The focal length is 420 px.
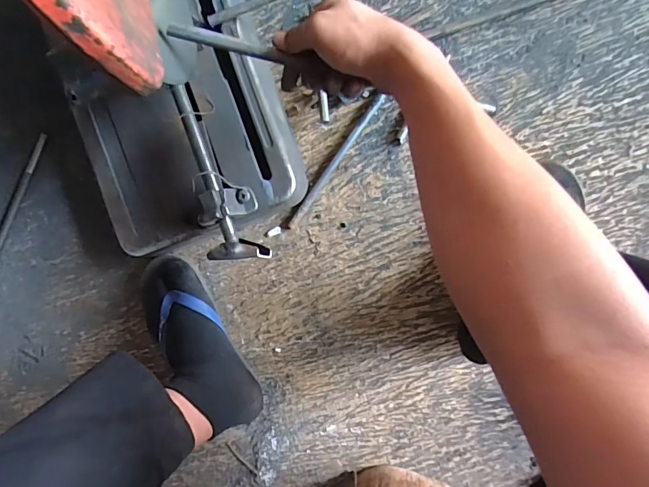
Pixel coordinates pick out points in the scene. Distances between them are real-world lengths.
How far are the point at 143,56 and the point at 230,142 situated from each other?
271 mm

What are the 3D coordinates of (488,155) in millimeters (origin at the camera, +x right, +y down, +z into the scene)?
(96, -52, 253)

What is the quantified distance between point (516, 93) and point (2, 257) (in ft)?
2.57

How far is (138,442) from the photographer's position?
0.40 meters

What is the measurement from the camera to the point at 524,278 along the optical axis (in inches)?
8.83

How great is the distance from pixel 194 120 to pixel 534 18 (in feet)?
1.43

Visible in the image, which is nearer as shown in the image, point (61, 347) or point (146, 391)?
point (146, 391)

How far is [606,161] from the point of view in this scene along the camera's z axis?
0.53 metres

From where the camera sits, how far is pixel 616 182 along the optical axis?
0.53 m

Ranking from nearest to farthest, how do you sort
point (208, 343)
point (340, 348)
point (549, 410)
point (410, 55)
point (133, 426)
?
point (549, 410) → point (410, 55) → point (133, 426) → point (208, 343) → point (340, 348)

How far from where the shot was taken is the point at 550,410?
0.21 meters

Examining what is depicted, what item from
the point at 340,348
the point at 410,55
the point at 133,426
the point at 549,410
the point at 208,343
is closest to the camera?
the point at 549,410

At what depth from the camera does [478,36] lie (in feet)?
1.77

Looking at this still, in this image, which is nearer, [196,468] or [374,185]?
[374,185]

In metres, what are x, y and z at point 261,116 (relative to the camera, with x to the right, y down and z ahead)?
(-0.078, -0.157, 0.519)

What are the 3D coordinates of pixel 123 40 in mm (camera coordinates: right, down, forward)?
(-114, -115, 235)

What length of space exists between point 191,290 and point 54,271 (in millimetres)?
250

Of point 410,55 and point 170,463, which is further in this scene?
point 170,463

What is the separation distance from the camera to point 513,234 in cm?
23.3

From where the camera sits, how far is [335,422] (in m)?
0.61

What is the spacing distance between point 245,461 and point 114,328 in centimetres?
28.3

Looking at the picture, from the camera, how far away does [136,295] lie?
0.62 m

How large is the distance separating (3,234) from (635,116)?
895 mm
